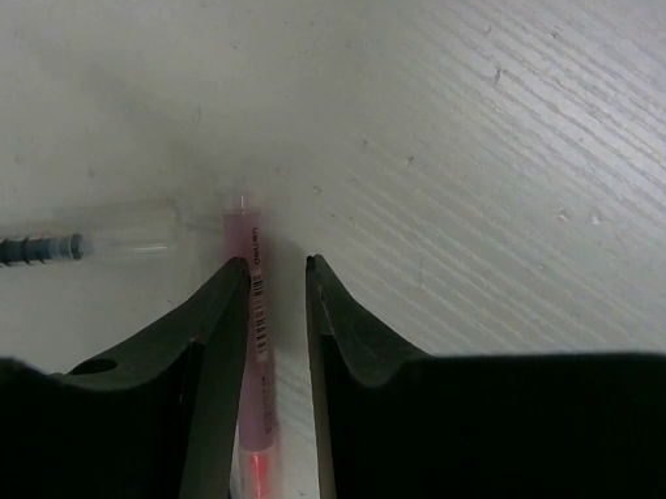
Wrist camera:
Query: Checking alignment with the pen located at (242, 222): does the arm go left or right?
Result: left
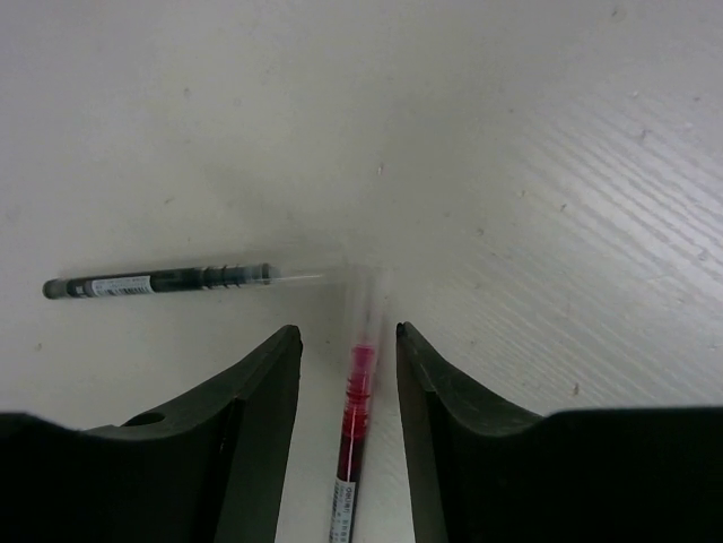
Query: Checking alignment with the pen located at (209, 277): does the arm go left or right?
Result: left
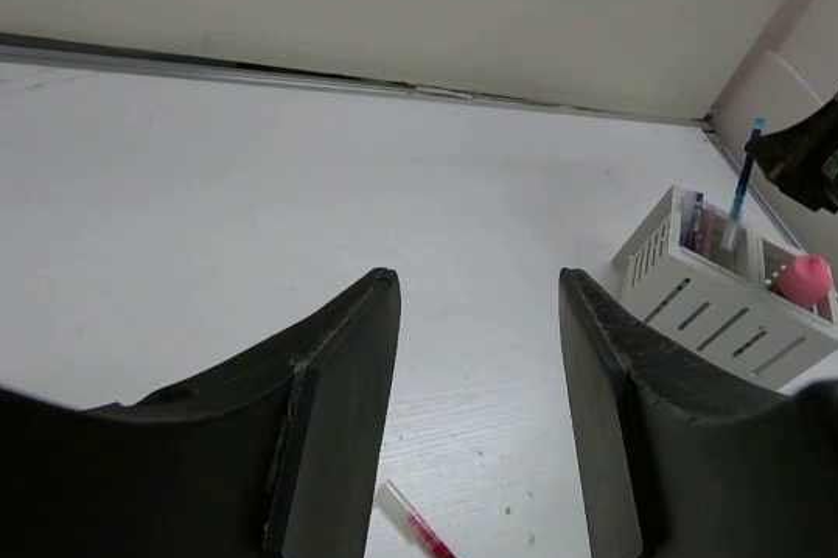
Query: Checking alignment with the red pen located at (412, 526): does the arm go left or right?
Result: left
